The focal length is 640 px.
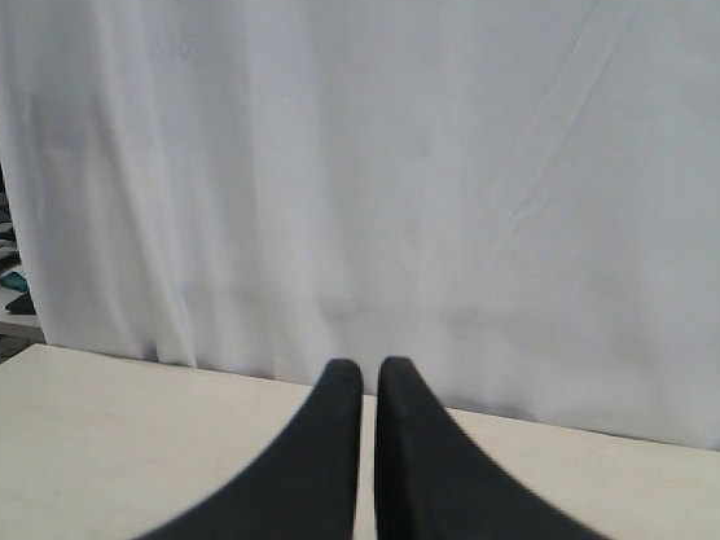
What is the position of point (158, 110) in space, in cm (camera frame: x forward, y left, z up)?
(71.4, 22.6, 17.9)

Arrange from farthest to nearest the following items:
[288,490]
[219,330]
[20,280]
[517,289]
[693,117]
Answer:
[20,280] > [219,330] > [517,289] > [693,117] > [288,490]

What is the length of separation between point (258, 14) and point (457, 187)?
26.0cm

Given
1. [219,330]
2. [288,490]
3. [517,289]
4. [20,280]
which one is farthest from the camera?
[20,280]

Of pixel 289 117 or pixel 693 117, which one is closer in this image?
pixel 693 117

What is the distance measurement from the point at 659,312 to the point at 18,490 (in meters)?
0.648

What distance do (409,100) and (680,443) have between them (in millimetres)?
435

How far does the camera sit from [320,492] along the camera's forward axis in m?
0.071

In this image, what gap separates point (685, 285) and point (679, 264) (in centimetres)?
2.1

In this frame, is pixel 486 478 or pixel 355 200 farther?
pixel 355 200

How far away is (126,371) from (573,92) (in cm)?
64.2

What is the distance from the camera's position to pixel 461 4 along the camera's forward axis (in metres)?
0.556

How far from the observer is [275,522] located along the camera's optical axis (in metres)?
0.063

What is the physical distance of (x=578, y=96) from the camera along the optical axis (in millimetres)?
555

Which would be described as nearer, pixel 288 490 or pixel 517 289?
pixel 288 490

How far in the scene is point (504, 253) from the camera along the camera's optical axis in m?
0.638

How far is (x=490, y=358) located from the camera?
0.693 meters

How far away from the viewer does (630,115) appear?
547 millimetres

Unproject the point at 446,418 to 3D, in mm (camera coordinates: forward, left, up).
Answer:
(94, -13, -22)

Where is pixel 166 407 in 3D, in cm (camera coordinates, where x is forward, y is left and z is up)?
(76.5, 23.1, -16.3)

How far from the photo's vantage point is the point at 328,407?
94mm

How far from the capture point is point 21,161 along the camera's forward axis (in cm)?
79.4

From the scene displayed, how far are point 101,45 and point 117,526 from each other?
48.4cm
